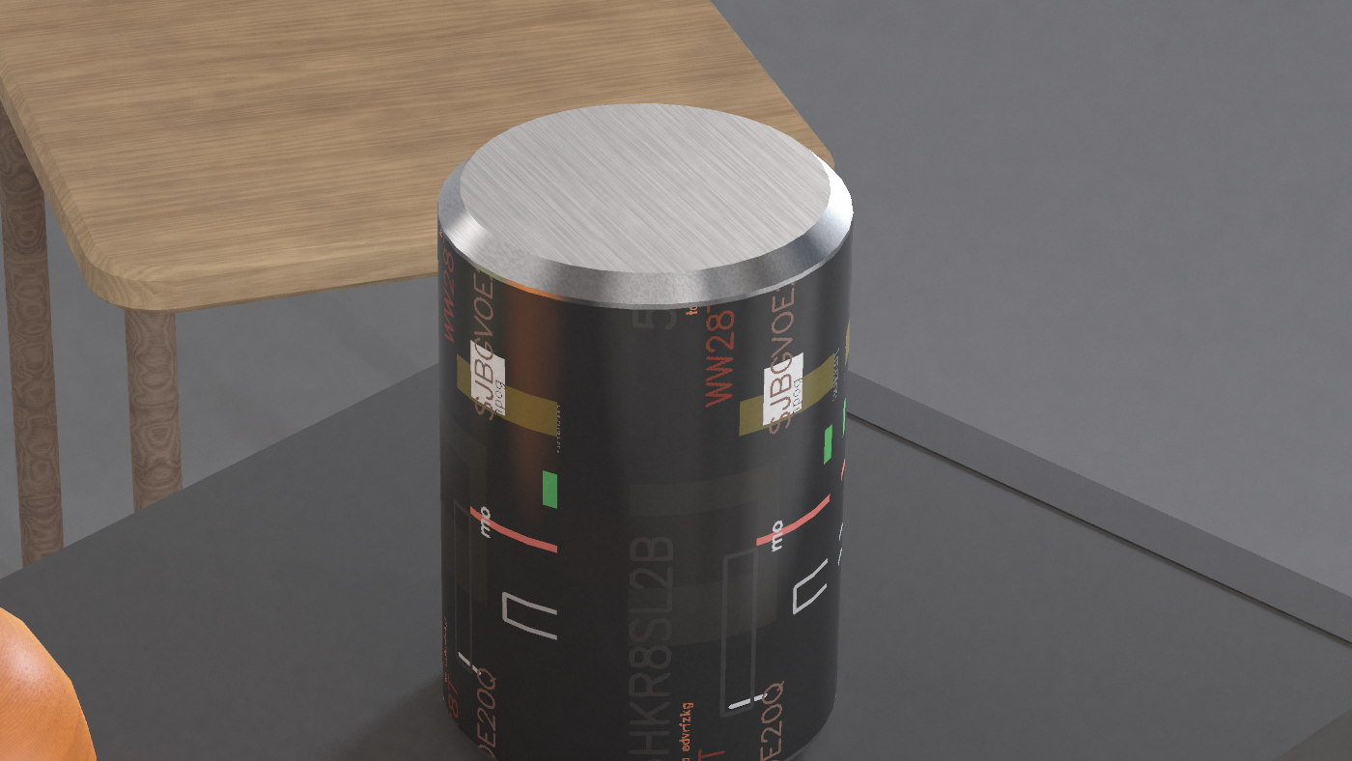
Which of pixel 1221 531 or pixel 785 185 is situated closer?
pixel 785 185

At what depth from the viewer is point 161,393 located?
2.72 meters

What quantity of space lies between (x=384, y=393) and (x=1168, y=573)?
0.566ft

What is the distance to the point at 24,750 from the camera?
0.80 m

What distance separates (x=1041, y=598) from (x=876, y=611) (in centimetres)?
3.3

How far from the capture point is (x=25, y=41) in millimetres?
2933

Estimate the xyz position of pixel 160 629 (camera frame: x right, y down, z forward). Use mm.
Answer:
(-99, 48, 940)

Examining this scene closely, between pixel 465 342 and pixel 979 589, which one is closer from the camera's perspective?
pixel 465 342

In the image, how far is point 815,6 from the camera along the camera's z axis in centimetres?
407.6

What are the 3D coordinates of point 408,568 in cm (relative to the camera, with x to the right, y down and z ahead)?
(-5.3, 3.7, 96.1)

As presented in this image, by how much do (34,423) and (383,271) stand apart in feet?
1.64

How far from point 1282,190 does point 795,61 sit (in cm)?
43.6

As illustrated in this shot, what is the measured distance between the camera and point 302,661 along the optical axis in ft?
3.05

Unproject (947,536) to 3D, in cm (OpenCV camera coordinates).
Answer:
(5.4, 3.1, 97.4)

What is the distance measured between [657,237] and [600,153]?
0.111 feet

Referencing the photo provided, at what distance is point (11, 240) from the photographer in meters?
3.08

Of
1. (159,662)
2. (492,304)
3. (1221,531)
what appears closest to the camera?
(492,304)

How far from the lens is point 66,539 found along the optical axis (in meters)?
3.31

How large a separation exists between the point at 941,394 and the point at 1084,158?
1.316 ft

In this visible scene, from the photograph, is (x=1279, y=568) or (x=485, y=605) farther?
(x=1279, y=568)

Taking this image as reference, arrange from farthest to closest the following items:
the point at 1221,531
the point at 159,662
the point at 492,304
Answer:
the point at 1221,531 > the point at 159,662 > the point at 492,304

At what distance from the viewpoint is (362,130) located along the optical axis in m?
2.83

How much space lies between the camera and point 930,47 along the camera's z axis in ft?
13.15
